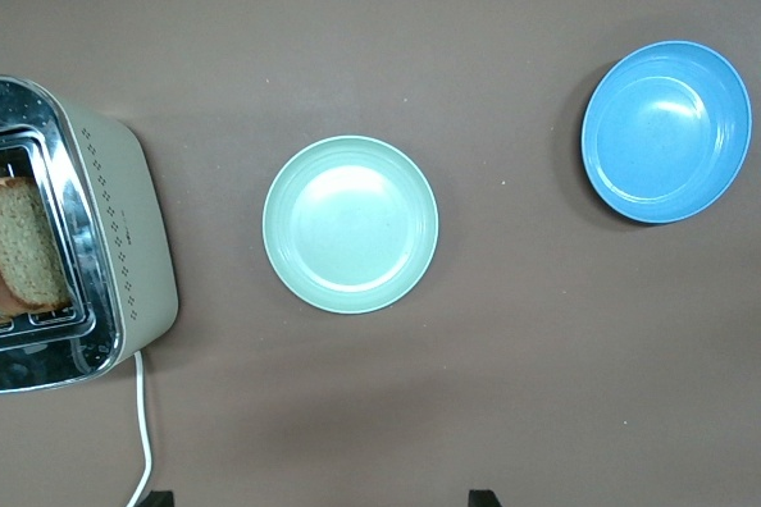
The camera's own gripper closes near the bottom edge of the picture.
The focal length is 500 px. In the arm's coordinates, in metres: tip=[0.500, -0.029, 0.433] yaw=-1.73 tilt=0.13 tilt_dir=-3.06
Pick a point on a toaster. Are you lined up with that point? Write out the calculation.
Toaster: at (5, 128)
Spot straight below the gripper: (335, 289)
Offset right in the picture ≈ -0.248 m
Offset up in the picture ≈ 0.159 m
Picture right, in the arm's axes = (cos(yaw), sin(yaw)) = (cos(-1.73), sin(-1.73)) = (-0.159, -0.987)
Picture up, in the arm's axes = (-sin(yaw), cos(yaw)) = (0.987, -0.159)
Move = offset right * picture right + offset up * picture up = -0.248 * (-0.159, -0.987) + 0.159 * (0.987, -0.159) = (0.196, 0.219) m
Target = tip + move = (0.500, -0.029) + (0.196, 0.219) = (0.696, 0.190) m
Length of the move = sqrt(0.196^2 + 0.219^2) = 0.294 m
Lined up (within 0.02 m)? 0.294 >= 0.02, so no
